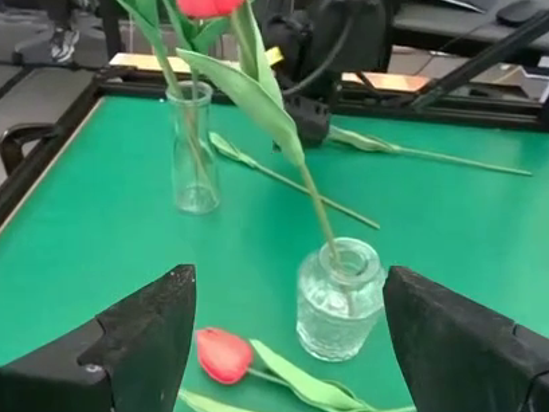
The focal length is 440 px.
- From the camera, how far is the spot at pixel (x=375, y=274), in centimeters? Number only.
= 32.7
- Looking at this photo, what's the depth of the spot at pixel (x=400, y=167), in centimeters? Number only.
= 60.3
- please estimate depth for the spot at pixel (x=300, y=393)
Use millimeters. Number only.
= 343
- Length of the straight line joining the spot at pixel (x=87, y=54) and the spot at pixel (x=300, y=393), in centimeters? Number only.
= 270.9
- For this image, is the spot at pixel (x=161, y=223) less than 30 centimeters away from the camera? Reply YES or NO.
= NO
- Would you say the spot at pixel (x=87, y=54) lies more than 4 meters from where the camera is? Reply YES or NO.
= NO
